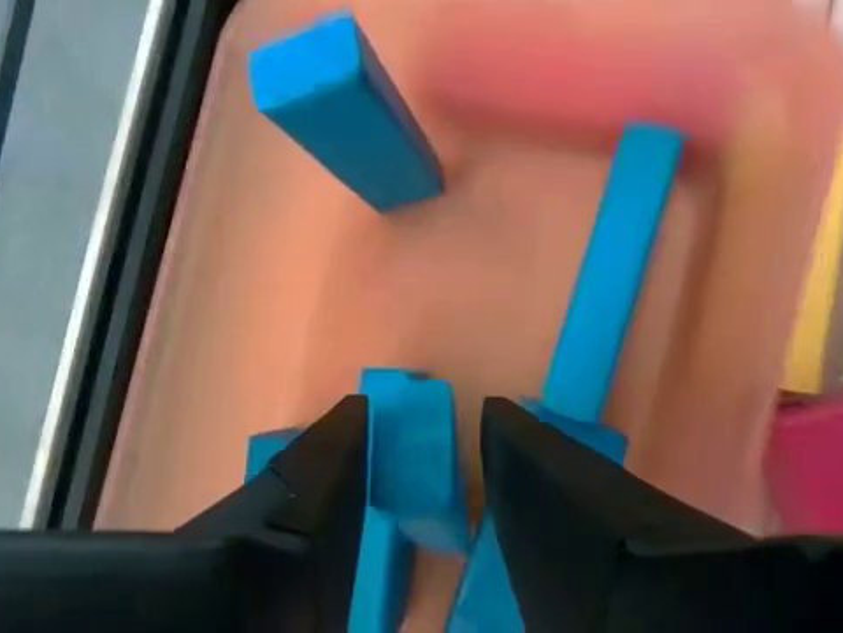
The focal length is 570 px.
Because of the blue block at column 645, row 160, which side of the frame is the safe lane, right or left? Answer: left
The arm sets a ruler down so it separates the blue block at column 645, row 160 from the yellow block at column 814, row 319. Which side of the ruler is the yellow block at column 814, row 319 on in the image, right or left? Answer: right
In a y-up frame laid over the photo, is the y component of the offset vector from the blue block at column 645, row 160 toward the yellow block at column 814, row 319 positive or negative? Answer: negative
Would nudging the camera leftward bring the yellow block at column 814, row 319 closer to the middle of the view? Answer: no
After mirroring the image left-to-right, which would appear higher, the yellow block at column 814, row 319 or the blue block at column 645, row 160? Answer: the blue block
